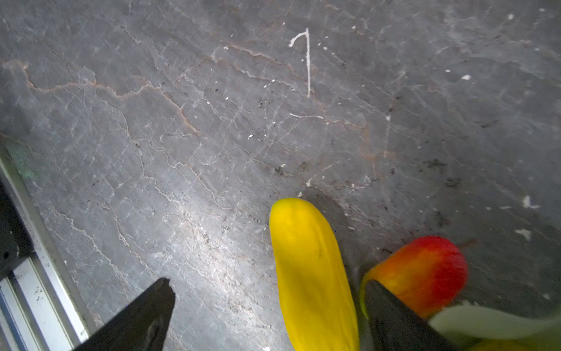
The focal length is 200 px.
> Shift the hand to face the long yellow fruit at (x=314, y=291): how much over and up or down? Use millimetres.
Right 29 millimeters, down 32 millimeters
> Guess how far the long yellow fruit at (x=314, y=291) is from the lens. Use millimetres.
126 millimeters
